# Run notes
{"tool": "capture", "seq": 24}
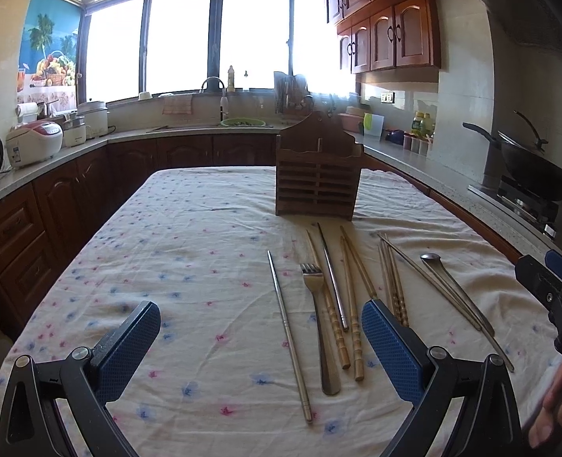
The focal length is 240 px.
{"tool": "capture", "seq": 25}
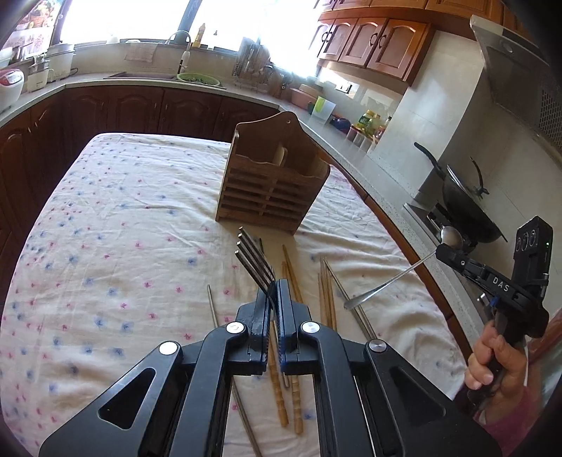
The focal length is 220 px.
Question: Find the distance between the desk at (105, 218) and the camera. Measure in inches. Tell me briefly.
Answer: About 10 inches from the camera.

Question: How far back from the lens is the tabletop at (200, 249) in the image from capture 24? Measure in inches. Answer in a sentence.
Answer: Its depth is about 13 inches.

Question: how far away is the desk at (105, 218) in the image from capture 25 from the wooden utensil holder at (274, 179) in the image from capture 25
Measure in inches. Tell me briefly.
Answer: Roughly 10 inches in a straight line.

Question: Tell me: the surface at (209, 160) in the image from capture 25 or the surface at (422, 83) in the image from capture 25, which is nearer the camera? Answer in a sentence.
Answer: The surface at (209, 160) in the image from capture 25 is nearer.

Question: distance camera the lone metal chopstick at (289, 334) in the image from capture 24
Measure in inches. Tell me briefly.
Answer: Looks like 8 inches.

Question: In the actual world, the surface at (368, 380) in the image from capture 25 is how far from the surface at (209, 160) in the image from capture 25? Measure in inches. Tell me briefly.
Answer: About 20 inches apart.

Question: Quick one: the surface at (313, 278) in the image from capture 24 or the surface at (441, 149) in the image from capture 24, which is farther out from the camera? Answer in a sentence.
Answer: The surface at (441, 149) in the image from capture 24, it's more distant.

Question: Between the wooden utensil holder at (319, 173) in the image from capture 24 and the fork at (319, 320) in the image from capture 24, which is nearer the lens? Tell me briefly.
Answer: the fork

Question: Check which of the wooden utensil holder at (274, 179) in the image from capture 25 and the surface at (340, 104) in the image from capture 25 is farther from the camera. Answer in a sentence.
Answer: That would be the surface at (340, 104) in the image from capture 25.

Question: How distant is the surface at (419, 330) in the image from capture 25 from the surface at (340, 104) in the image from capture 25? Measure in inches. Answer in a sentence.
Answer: I get 68 inches.

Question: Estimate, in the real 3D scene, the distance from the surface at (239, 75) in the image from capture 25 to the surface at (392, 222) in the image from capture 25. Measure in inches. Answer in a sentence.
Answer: It's about 59 inches.

